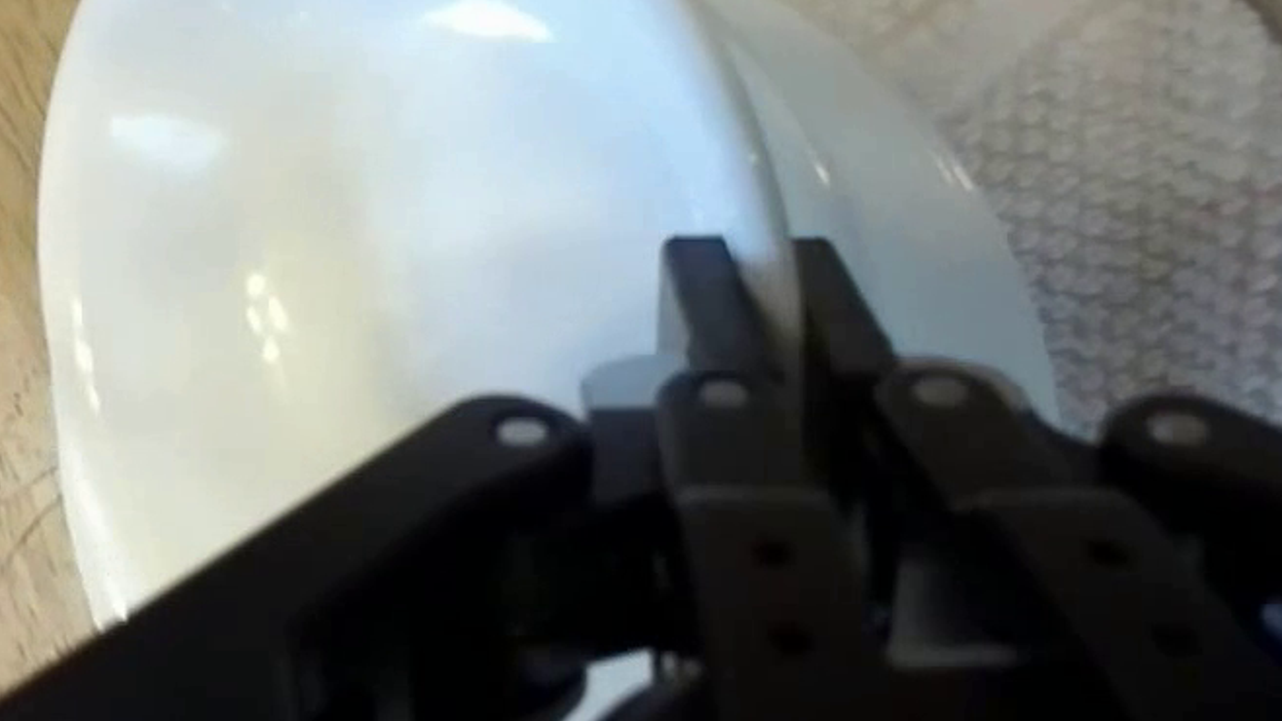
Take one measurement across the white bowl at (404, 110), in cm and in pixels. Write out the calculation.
Actual size ≈ 13.2 cm
Edge pixels: (40, 245), (855, 61)
Size in the image = sqrt((855 - 40)^2 + (245 - 61)^2) = 836 px
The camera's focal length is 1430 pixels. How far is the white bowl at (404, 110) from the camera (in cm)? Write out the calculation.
Depth = focal length * actual size / size in the image = 1430 * 13.2 / 836 = 22.6 cm
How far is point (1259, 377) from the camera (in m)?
0.20
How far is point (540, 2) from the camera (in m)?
0.19
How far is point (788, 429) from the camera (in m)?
0.12
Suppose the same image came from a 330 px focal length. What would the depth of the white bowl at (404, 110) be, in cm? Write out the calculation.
Depth = focal length * actual size / size in the image = 330 * 13.2 / 836 = 5.2 cm
